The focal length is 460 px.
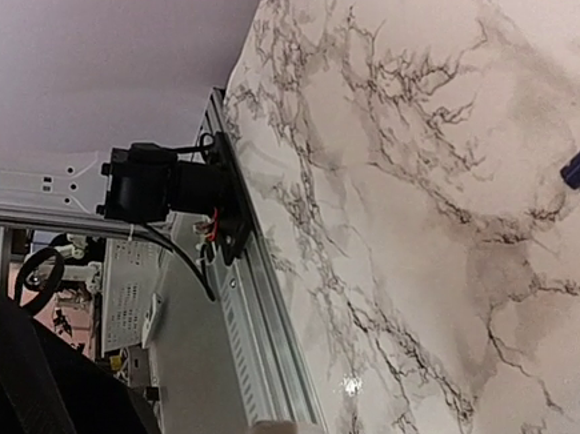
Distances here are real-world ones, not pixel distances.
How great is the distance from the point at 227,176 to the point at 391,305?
320 millimetres

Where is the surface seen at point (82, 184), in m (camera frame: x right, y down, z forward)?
(-0.218, -0.037, 0.450)

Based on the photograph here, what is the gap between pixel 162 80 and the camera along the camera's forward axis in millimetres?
651

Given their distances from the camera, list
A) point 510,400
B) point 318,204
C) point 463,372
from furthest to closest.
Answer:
point 318,204 > point 463,372 > point 510,400

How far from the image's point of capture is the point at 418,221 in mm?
252

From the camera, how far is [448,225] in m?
0.230

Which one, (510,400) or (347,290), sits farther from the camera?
(347,290)

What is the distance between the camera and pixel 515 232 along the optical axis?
19.0 centimetres

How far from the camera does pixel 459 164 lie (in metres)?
0.228

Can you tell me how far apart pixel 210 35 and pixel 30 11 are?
26.1cm

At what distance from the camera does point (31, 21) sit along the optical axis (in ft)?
1.744

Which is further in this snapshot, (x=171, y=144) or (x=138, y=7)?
(x=171, y=144)

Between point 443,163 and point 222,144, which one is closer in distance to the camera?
point 443,163

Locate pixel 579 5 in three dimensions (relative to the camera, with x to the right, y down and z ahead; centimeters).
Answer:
(13.0, -9.5, 16.3)

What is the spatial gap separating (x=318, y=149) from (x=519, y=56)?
19.6 centimetres

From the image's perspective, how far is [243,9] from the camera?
2.001ft

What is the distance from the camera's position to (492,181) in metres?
0.206

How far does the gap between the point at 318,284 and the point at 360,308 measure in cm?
5.9

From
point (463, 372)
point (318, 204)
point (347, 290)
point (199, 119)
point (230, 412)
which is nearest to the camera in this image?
point (463, 372)

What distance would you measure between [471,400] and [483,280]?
57 millimetres

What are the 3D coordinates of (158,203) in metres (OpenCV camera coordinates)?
(-0.146, -0.017, 0.497)

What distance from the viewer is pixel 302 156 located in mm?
394

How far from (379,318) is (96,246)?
1.209 metres
